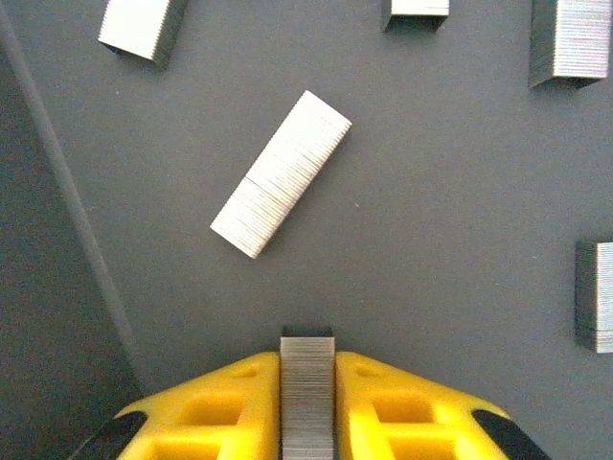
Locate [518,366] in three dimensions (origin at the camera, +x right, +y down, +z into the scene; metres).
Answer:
(0.054, 0.033, 0.092)

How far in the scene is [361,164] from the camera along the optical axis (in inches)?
3.42

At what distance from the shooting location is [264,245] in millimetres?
81

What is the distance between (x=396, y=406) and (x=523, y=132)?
0.221ft

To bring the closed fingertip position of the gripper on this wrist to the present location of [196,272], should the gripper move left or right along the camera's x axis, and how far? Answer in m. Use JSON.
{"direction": "left", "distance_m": 0.026}

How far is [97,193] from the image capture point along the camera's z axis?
0.087 meters

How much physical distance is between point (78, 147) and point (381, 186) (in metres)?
0.071

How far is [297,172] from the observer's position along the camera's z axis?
0.079m

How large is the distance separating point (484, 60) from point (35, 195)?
105 millimetres

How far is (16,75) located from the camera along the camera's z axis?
0.085m

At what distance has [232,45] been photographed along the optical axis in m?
0.084

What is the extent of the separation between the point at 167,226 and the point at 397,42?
0.067 m

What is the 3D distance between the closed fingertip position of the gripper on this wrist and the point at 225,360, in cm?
2.0

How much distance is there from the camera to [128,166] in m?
0.087

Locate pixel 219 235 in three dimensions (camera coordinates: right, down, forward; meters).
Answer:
(-0.019, 0.001, 0.088)

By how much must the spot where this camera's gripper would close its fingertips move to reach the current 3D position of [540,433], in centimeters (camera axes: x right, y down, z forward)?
(5.9, 1.6, 0.2)

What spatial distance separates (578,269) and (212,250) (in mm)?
88

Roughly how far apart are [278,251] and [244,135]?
0.091 feet

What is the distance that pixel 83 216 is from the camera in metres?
0.088

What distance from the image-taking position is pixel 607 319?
86 millimetres

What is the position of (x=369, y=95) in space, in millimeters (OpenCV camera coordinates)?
(15, -31, 86)
